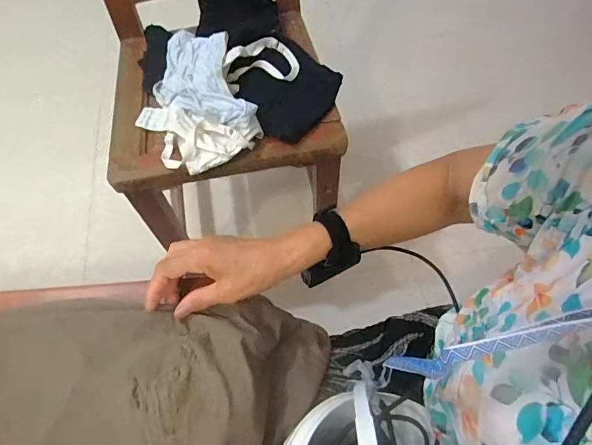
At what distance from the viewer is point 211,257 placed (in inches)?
15.42

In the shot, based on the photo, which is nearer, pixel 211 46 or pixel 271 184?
pixel 211 46

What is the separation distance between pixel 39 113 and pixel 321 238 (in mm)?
1254

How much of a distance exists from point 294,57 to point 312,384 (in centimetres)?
53.8

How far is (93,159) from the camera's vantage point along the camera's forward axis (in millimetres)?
1194

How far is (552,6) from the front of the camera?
149.1 centimetres

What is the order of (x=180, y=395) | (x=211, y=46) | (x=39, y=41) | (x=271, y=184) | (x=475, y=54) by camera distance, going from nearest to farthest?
(x=180, y=395) < (x=211, y=46) < (x=271, y=184) < (x=39, y=41) < (x=475, y=54)

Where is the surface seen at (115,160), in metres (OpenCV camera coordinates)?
(-0.280, -0.097, 0.642)

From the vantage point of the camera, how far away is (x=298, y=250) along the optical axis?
0.402 meters

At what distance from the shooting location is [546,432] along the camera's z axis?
25.7cm

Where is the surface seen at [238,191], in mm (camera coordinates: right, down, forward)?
(-145, -79, 1039)

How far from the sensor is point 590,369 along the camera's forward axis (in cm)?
23.5

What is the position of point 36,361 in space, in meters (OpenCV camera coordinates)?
(-0.257, 0.137, 0.409)

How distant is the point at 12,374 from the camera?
0.403 metres

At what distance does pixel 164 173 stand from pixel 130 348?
0.287 meters

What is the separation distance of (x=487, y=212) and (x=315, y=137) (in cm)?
33.8

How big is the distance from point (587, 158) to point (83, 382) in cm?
45.2

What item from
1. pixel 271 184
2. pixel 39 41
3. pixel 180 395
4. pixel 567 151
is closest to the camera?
pixel 567 151

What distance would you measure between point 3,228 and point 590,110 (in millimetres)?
1232

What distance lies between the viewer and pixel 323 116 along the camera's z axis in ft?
2.134

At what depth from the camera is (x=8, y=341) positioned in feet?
1.359

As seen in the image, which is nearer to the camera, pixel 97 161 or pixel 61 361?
pixel 61 361

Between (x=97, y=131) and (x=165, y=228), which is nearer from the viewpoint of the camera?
(x=165, y=228)
